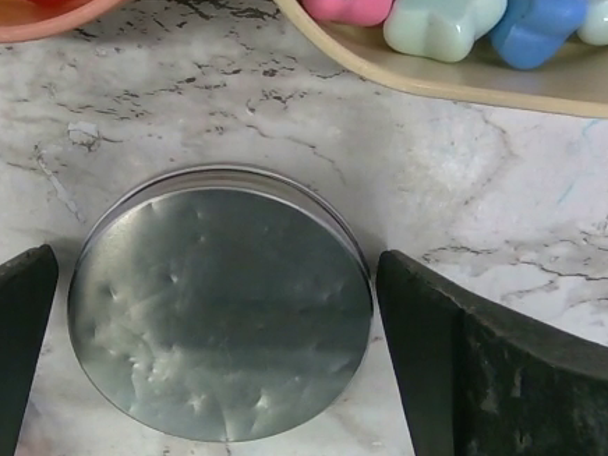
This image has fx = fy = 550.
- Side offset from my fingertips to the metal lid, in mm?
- Right: 2mm
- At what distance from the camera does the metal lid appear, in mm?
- 145mm
